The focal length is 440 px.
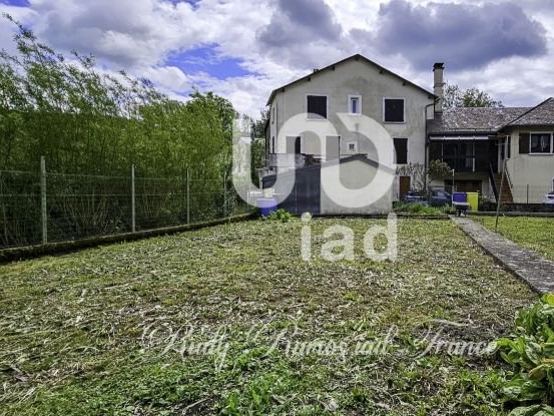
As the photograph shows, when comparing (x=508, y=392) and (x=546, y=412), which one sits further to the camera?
(x=508, y=392)

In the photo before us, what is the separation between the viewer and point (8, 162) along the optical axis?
6.03m

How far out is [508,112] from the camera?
2210 cm

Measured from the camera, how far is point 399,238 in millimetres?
7820

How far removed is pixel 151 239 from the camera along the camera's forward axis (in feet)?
26.7

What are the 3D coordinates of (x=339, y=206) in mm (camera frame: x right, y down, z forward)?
(2033, -33, 13822)

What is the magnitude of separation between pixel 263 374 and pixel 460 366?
0.98 m

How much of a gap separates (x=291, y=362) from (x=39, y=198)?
545 centimetres

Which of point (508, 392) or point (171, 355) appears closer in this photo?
point (508, 392)

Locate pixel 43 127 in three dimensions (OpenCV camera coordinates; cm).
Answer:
(-308, -108, 648)

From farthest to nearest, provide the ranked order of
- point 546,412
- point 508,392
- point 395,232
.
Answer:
point 395,232 > point 508,392 > point 546,412

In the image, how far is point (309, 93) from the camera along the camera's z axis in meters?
21.1

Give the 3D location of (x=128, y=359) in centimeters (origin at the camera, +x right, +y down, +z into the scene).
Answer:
(-75, 79, 244)

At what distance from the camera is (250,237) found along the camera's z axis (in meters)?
8.17

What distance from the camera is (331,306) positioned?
3307mm

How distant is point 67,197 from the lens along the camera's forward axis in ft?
23.0

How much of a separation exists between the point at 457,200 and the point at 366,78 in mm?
8450

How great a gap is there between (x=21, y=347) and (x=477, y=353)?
2.55m

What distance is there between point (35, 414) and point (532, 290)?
3496 millimetres

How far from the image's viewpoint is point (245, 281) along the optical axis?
426 cm

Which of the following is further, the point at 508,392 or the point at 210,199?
the point at 210,199

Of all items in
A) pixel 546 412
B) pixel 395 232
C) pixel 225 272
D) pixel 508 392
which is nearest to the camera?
pixel 546 412

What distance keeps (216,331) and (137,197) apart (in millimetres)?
6033
